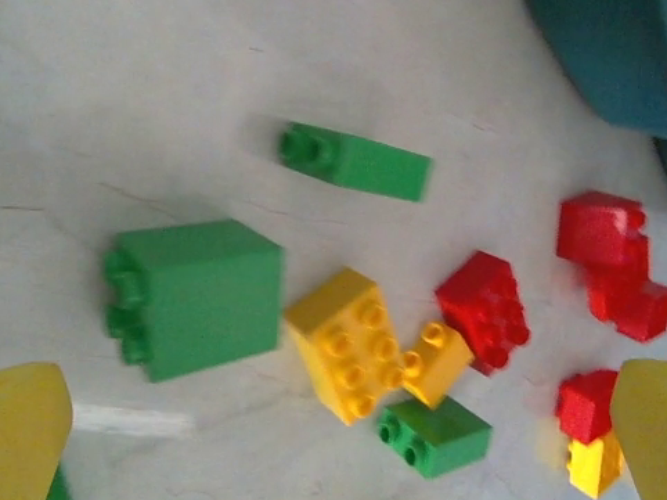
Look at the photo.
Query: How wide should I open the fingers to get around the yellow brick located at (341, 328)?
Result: about 0.034 m
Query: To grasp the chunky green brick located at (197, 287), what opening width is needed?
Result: about 0.048 m
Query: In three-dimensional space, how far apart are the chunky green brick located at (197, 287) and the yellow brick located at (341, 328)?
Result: about 0.066 m
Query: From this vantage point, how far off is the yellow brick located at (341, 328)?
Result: about 0.188 m
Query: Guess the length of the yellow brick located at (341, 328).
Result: about 0.049 m
